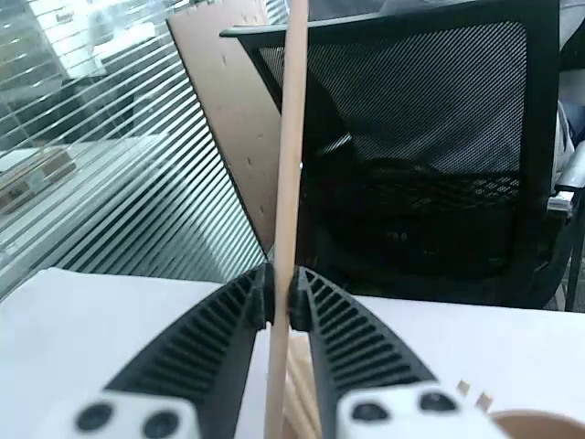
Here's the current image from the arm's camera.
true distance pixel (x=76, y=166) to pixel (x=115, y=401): 0.820 metres
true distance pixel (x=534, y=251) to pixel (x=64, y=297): 0.713 metres
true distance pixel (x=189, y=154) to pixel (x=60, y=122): 0.313 metres
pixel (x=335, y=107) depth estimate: 0.673 metres
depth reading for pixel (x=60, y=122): 0.762 metres
